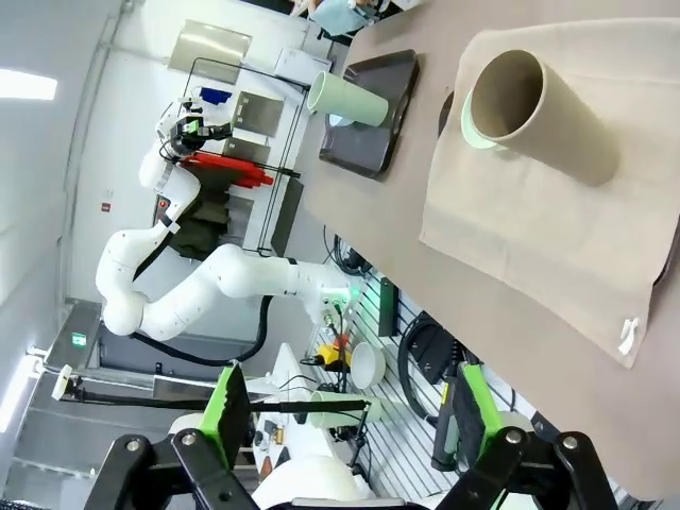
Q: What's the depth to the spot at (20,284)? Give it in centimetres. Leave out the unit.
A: 250.7
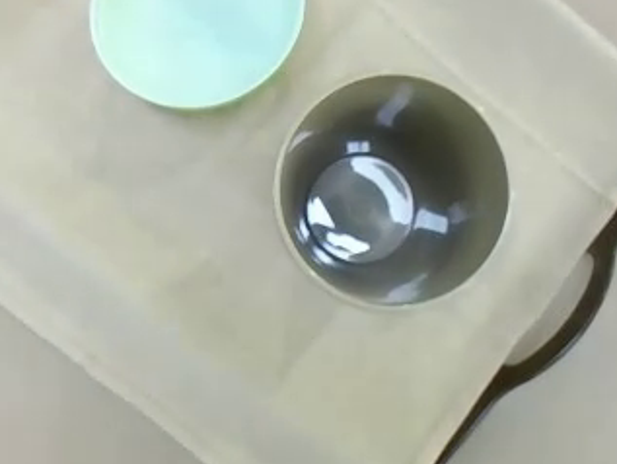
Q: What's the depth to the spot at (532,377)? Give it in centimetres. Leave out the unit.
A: 38.2
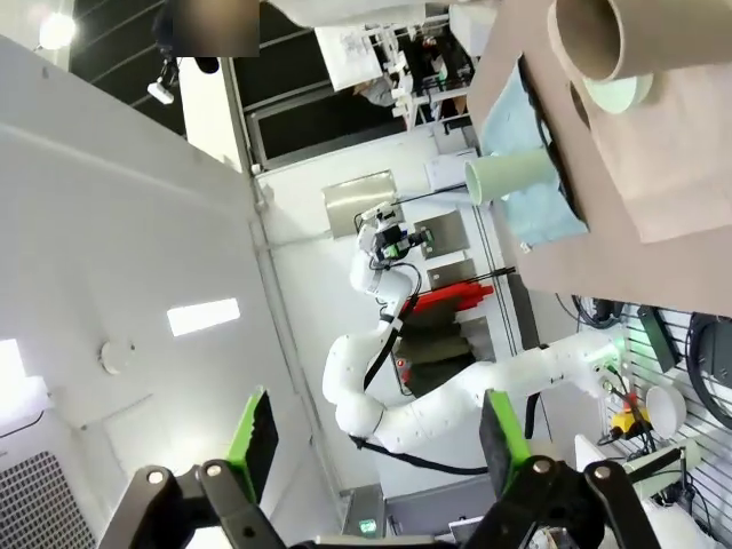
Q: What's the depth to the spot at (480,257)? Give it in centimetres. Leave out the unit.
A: 432.0
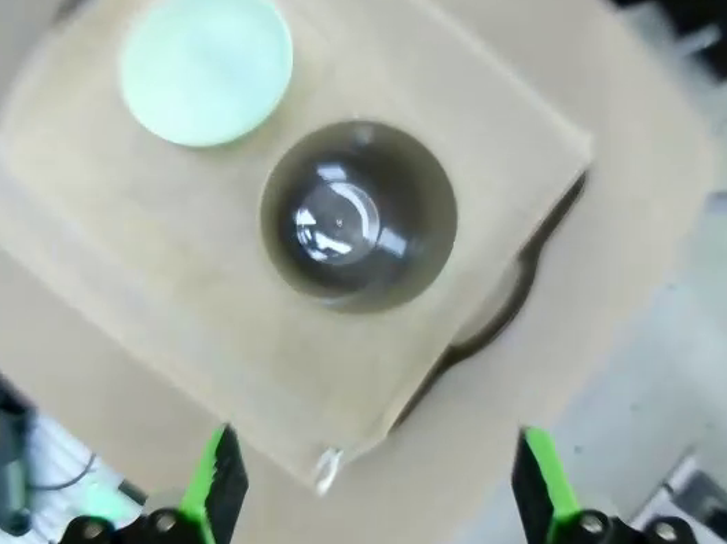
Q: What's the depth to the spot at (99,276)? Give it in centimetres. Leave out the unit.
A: 35.0
